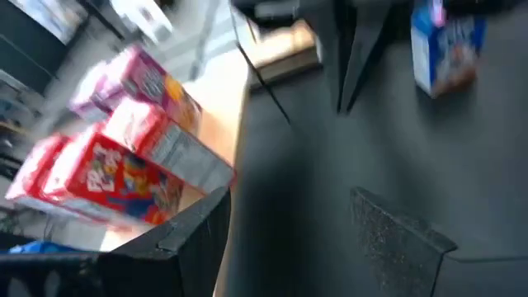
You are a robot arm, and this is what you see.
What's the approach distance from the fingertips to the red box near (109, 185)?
Around 12.4 cm

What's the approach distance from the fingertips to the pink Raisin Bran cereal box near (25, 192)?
Around 12.1 cm

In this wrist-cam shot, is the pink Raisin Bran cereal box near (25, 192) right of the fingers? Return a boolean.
False

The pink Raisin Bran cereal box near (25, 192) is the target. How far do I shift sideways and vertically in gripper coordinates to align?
23.6 cm left, 6.5 cm down

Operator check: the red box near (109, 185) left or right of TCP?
Left

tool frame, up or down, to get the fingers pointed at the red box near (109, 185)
Down

